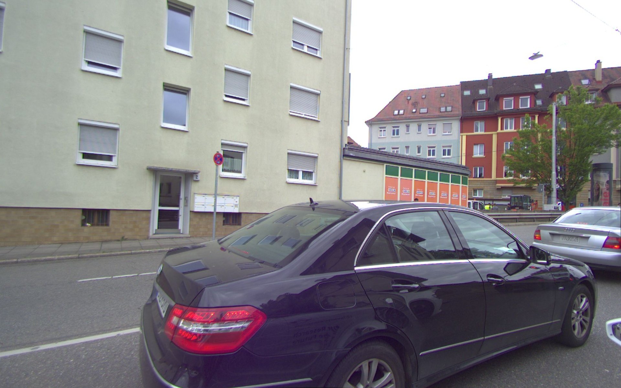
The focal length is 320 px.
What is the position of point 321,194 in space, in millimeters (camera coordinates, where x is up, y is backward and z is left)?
(86, -15110, -381)

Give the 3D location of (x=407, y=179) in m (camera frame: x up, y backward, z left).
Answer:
(0.92, -18.38, -5.48)

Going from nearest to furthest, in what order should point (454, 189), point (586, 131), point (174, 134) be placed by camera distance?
point (174, 134), point (454, 189), point (586, 131)

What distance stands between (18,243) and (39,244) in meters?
0.61

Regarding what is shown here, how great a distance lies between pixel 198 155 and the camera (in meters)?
12.1

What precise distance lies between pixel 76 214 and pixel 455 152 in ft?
160

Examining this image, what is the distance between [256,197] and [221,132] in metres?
2.87

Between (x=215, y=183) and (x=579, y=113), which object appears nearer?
(x=215, y=183)

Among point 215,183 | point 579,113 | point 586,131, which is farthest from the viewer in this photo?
point 586,131

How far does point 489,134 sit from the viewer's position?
46984 millimetres

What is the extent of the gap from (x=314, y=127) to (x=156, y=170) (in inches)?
277

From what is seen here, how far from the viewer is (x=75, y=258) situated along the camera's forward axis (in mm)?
7934

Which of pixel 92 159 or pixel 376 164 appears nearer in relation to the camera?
pixel 92 159

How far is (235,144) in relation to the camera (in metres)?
13.0

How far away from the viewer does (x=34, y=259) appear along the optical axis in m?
7.78

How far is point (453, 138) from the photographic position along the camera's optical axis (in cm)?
4866

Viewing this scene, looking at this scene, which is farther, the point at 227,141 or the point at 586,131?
the point at 586,131

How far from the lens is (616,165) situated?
40819 mm

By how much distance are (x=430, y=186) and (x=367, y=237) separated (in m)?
17.2

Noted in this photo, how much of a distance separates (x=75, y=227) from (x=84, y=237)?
15.3 inches

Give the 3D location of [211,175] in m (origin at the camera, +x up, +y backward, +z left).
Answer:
(0.76, -12.34, 3.92)

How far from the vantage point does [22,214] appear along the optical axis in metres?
9.38

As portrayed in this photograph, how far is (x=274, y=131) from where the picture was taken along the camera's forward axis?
1377 cm
